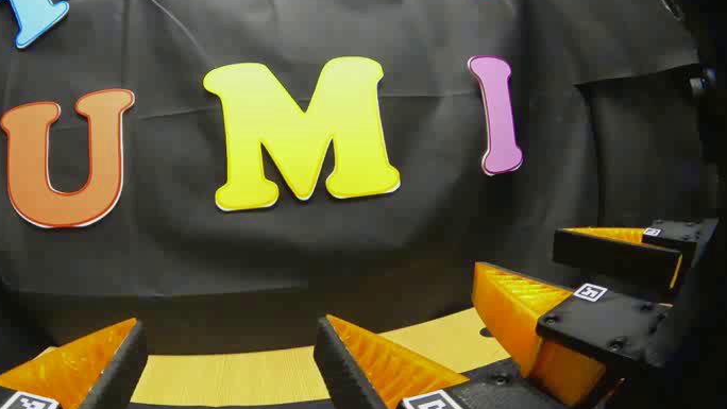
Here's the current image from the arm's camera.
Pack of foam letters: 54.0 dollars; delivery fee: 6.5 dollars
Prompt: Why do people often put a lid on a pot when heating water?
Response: A lid keeps the heat in, so the water boils faster.

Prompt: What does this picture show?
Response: It shows orange and black gripper fingers in front of a black backdrop decorated with big, colourful letters.

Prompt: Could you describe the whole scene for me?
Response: Large colourful cut-out letters are fixed to a dark, slightly wrinkled backdrop. Below them is a light wood surface, and orange and black gripper fingers with small printed markers reach in from the bottom and right.

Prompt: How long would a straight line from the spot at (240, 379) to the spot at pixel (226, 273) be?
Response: 224 millimetres

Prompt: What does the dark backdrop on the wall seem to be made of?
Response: Black fabric or similar sheeting

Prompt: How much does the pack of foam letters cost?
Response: The pack of foam letters costs 54.0 dollars.

